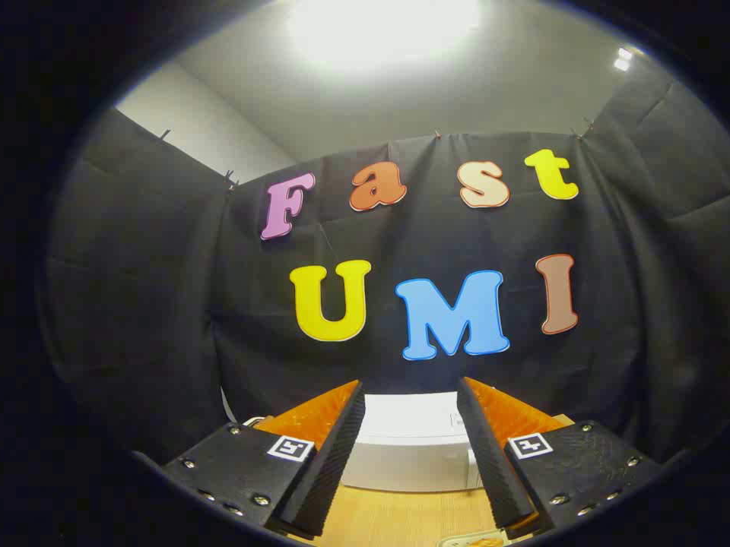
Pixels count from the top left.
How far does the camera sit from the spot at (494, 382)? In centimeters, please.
Approx. 62.3 centimeters.
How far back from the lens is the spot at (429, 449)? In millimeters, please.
Approx. 340 millimeters.
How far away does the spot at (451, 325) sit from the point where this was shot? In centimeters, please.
Approx. 69.3 centimeters.
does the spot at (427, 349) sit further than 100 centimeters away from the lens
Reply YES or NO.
NO.
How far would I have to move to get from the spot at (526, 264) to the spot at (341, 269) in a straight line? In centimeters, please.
Approx. 60.6 centimeters.
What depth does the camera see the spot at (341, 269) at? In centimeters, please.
Approx. 83.8 centimeters.
